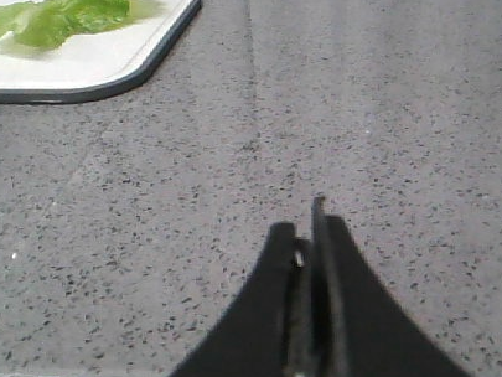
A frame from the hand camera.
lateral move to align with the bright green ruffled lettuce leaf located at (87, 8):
left by 17.2 cm
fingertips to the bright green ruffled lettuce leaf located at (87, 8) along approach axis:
38.0 cm
